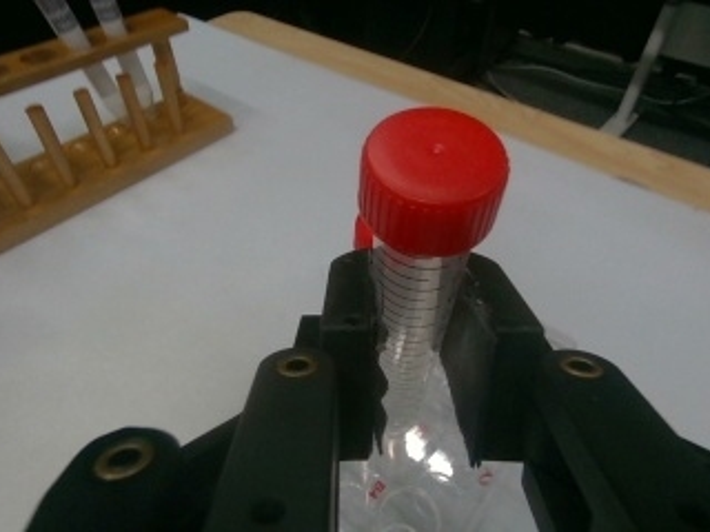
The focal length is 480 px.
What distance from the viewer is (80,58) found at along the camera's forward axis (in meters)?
0.321

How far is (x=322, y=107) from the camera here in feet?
1.448

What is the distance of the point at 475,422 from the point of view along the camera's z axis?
0.261 feet

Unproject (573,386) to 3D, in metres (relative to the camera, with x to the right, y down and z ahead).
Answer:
(0.030, 0.017, 0.065)

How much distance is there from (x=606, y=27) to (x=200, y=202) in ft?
6.891

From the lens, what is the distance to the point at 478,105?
0.487 meters

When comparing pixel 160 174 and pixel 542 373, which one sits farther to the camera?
pixel 160 174

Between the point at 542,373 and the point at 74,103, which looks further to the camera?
the point at 74,103

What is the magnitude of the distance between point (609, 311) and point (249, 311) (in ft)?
0.690

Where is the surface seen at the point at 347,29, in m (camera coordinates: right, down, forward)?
(-0.023, -0.734, 1.492)

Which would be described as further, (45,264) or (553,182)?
(553,182)

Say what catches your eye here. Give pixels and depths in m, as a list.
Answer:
- red screw cap (424, 249): 0.068 m

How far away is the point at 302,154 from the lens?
1.279ft

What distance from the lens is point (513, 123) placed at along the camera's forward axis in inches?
18.19

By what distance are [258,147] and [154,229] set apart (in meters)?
0.114

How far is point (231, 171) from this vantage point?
0.374m

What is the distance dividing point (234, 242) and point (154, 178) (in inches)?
3.95

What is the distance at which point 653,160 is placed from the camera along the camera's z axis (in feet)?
1.377
